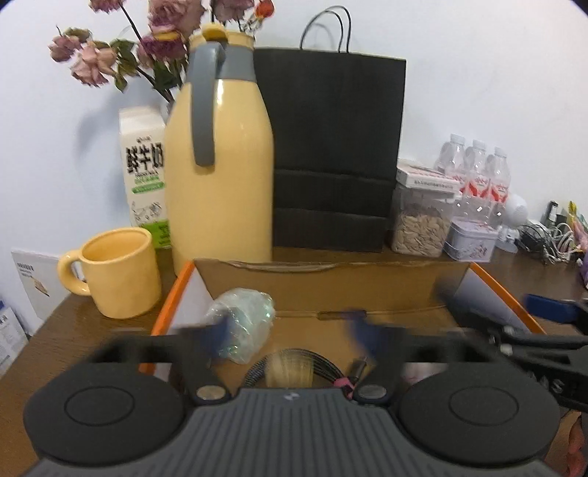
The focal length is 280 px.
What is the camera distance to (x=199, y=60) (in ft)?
0.63

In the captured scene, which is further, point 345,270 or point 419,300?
point 419,300

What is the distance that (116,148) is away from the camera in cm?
50.0

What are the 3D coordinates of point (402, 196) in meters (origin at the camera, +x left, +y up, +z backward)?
(-0.178, 0.079, -0.411)

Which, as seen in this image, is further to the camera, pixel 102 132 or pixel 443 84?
pixel 102 132

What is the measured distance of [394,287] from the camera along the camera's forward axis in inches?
11.49

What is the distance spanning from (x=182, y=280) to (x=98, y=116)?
1.765 feet

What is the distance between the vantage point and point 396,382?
6.3cm

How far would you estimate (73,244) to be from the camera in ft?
2.00

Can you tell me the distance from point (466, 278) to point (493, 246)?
0.23m

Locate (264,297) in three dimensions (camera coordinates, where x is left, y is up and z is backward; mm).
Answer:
(24, -47, -240)

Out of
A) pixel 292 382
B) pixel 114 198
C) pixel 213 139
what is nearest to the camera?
pixel 292 382

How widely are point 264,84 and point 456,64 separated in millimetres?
407

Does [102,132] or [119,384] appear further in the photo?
[102,132]

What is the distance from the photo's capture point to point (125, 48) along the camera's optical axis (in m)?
0.30

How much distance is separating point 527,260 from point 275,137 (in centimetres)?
60.9

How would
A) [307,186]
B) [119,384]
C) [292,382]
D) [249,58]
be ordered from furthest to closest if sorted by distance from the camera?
[307,186]
[249,58]
[292,382]
[119,384]

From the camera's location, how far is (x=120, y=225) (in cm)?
57.8

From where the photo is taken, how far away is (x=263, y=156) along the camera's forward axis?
29.8cm

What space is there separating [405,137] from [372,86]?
0.574 ft

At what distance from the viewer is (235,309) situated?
0.22 meters

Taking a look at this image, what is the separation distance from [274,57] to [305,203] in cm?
24.3

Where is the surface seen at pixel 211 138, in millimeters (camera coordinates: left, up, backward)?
(75, 100, -234)
